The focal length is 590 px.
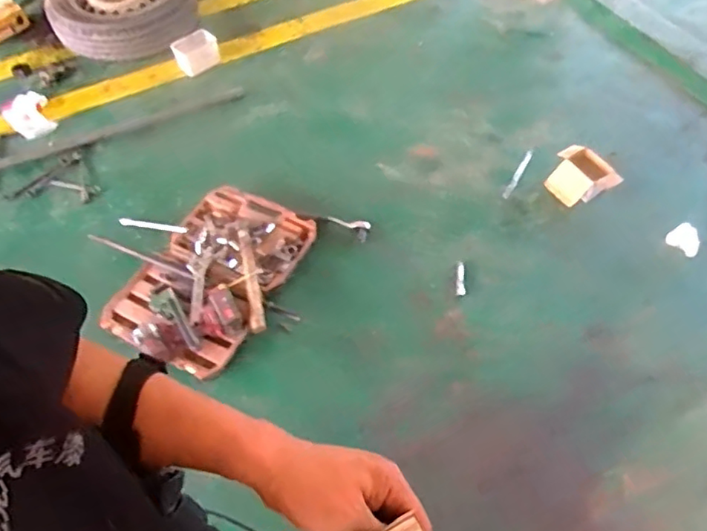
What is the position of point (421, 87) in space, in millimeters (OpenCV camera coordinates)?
(246, -640, 2102)

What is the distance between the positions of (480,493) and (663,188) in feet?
3.722

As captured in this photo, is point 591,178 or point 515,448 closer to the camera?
point 515,448

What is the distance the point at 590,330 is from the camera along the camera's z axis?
5.155ft

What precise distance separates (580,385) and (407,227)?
2.237 ft

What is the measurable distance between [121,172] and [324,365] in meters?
0.928

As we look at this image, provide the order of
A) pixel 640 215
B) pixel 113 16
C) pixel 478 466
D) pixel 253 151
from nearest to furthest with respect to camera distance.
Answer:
1. pixel 478 466
2. pixel 640 215
3. pixel 253 151
4. pixel 113 16

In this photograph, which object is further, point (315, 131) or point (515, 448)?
point (315, 131)

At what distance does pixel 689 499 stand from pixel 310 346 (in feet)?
3.296

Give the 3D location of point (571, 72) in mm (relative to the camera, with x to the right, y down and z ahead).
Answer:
(806, -713, 2119)

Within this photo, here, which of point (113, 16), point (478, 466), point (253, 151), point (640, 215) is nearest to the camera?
point (478, 466)

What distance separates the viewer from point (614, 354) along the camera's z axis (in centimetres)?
153.9

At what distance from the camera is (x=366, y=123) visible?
201.2 centimetres

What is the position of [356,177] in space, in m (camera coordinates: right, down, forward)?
(0.013, -0.285, 1.906)

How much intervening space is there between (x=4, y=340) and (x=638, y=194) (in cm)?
187.5

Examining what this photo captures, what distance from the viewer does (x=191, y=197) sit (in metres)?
1.864

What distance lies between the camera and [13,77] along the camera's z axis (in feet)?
6.904

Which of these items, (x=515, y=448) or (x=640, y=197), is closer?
(x=515, y=448)

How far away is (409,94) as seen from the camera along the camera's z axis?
208.8 cm

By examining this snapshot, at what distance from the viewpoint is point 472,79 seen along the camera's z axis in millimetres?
2110

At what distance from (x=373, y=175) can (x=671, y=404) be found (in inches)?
42.93

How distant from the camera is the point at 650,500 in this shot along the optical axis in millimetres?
1348

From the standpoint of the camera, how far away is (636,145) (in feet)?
6.352
